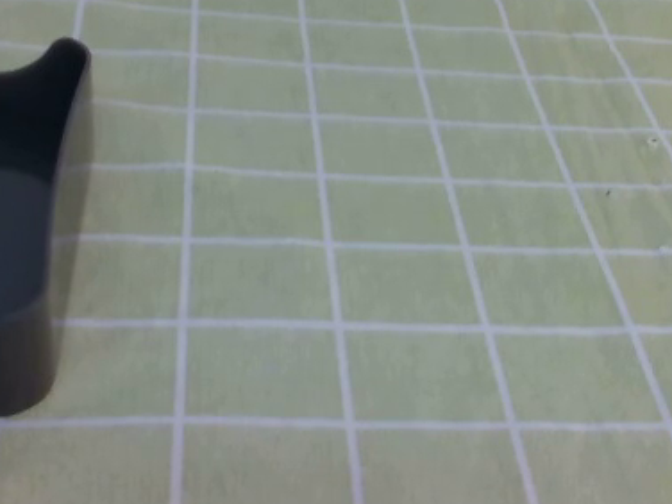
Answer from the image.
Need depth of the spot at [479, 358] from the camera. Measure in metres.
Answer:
0.462
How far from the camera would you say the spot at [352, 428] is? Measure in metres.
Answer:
0.425
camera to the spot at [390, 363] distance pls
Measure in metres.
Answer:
0.453
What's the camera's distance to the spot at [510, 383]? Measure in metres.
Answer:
0.454
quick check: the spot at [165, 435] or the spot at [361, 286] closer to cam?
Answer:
spot at [165, 435]
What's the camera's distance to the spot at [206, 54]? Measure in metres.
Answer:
0.611
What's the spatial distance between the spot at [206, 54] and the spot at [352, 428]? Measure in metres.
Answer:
0.271
